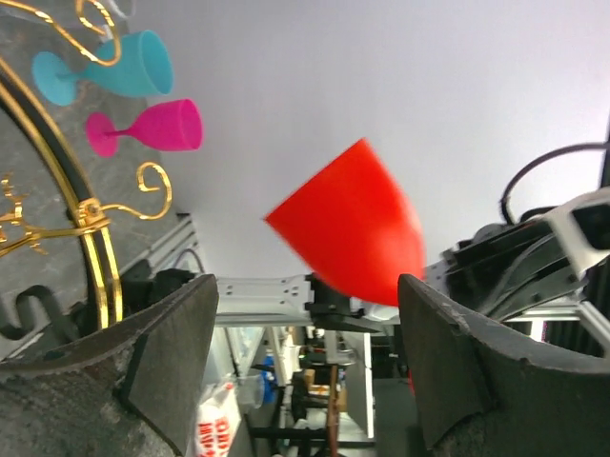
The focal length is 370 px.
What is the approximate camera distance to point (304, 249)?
0.237 m

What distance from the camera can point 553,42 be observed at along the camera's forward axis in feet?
2.201

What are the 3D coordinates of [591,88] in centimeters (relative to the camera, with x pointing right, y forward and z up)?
(52.9, 69.4, 26.4)

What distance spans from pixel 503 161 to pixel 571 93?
16.6 cm

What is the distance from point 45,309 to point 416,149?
0.702 m

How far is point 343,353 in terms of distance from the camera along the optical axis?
3.711ft

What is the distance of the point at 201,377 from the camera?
0.125 meters

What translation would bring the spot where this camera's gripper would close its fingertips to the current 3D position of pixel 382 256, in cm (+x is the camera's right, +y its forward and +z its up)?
(4.6, 8.0, 0.2)

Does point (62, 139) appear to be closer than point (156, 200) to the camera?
Yes

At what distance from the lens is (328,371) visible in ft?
12.441

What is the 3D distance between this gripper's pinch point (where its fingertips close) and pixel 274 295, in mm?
455

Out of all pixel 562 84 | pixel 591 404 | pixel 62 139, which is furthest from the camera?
pixel 562 84

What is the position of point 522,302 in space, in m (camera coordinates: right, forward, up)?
(0.173, 0.302, -0.061)

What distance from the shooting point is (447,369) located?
9.2 centimetres

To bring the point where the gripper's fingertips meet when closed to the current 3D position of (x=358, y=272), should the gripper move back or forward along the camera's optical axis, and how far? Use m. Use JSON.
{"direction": "forward", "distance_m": 0.084}

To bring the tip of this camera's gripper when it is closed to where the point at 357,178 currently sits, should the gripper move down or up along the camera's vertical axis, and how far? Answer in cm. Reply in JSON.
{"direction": "up", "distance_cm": 4.9}

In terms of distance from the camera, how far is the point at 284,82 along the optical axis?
756 millimetres

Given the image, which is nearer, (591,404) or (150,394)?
(591,404)

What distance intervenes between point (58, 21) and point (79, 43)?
39 mm

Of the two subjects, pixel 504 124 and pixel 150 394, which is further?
pixel 504 124

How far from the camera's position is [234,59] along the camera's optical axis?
2.460ft

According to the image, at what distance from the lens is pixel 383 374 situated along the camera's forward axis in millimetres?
4607

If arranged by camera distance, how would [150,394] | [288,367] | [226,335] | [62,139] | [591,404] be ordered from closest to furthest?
[591,404] < [150,394] < [62,139] < [226,335] < [288,367]

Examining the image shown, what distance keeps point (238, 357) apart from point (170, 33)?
901 mm

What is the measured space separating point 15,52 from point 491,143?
803 millimetres

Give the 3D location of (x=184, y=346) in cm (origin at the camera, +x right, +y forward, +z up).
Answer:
(-3.7, 10.8, -3.4)

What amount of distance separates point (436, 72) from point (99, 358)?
774 millimetres
